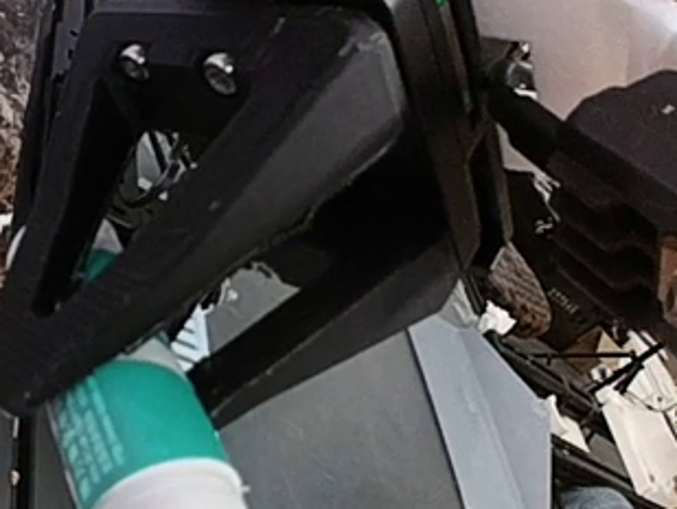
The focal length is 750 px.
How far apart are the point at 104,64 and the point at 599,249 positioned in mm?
90

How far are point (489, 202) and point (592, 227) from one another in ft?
0.177

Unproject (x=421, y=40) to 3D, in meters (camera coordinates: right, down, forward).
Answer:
(0.014, -0.033, 0.116)

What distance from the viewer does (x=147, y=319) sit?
0.345 feet

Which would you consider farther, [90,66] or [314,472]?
[314,472]

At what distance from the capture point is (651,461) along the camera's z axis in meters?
0.865

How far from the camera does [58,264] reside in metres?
0.114

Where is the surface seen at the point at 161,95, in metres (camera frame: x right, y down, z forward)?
(-0.031, -0.028, 0.128)

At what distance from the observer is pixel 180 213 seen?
4.15 inches

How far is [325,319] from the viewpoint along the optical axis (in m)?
0.133

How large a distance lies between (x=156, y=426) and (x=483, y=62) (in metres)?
0.088

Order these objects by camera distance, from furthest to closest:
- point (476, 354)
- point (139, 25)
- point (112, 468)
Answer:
point (476, 354) > point (139, 25) > point (112, 468)

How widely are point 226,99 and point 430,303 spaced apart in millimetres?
58

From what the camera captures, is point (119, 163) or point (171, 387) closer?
point (171, 387)

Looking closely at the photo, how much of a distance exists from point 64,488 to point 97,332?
0.219 meters

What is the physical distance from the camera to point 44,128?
1.413 feet

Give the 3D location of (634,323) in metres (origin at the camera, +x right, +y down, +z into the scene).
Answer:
(0.047, 0.010, 0.113)

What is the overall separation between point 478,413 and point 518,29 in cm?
57.1

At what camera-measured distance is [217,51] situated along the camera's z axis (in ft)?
0.380

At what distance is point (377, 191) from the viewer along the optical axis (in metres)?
0.143

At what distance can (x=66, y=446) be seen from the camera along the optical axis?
10.3cm

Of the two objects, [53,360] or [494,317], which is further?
[494,317]

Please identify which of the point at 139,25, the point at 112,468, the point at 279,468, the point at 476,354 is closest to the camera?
the point at 112,468
